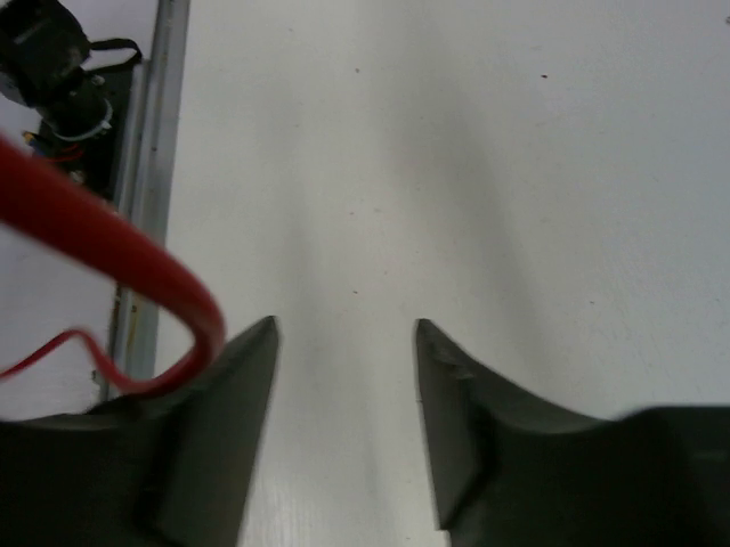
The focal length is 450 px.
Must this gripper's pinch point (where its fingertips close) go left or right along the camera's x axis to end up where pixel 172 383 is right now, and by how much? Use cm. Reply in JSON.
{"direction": "left", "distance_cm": 3.2}

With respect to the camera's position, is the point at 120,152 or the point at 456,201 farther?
the point at 120,152

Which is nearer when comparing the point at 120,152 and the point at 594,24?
the point at 120,152

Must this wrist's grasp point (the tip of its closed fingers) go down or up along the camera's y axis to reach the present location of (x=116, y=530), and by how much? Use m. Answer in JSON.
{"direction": "down", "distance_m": 0.018}

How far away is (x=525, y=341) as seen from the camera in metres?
0.352

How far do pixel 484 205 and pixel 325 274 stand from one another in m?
0.160

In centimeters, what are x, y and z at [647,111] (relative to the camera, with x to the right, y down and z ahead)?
(29.0, -17.4, 45.4)

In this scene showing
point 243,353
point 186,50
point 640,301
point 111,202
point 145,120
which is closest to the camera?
point 243,353

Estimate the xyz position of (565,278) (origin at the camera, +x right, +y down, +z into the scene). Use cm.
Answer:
(16.8, -0.1, 37.5)

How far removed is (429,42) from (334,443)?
0.462 metres

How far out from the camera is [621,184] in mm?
415

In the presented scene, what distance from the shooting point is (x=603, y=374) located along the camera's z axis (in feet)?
1.103

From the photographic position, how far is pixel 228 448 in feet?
0.327

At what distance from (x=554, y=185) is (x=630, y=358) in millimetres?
172

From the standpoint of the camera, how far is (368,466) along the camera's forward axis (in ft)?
1.044

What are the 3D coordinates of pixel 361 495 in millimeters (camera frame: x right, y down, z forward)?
(-3, 150, 310)

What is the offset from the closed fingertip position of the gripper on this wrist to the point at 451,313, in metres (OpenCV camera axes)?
(0.077, 0.011, 0.218)

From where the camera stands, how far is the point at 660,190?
0.408m

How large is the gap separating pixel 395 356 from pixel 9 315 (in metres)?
0.346

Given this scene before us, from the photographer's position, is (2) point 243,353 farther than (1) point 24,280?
No

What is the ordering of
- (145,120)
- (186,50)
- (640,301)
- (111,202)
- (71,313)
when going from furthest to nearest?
(186,50), (145,120), (111,202), (71,313), (640,301)

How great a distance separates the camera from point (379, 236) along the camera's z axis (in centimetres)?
40.8

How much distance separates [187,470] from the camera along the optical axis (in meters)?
0.077

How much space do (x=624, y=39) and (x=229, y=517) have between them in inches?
24.40

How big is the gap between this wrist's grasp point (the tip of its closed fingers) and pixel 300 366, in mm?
218

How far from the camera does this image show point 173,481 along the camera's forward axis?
71 millimetres

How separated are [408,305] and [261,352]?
0.822 feet
